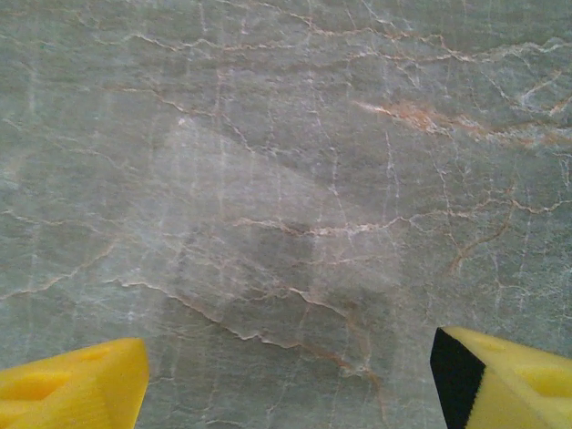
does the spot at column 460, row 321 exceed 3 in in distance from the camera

Yes

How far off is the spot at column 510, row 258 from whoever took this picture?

5.5 in

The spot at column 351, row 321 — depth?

5.4 in

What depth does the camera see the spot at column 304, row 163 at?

5.6 in

